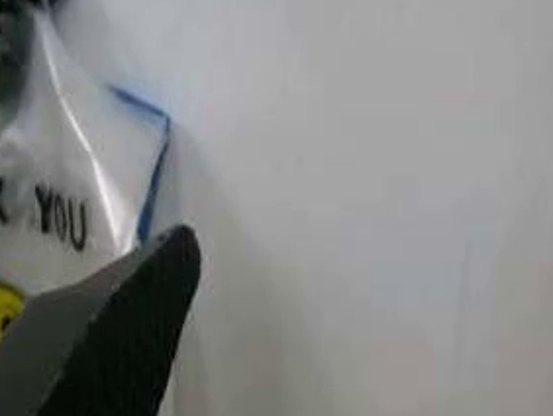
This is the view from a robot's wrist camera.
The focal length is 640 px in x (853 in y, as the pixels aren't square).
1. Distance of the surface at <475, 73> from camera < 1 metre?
Yes.
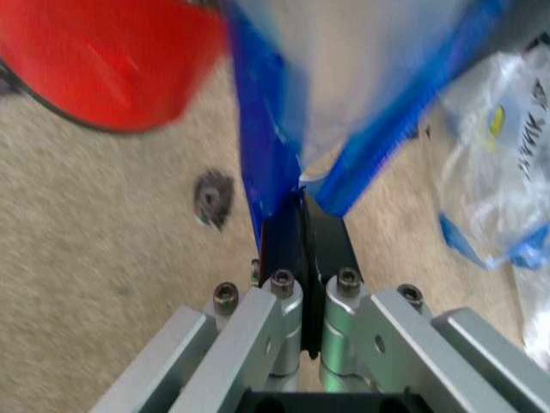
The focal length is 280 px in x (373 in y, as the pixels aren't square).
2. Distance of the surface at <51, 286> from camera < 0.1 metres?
No.
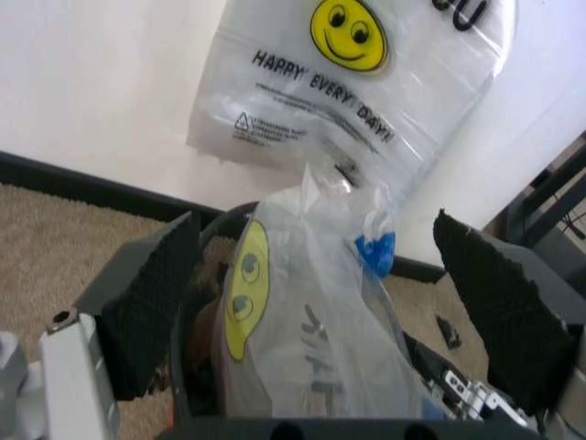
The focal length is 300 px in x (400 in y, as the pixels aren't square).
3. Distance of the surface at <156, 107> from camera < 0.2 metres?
No.
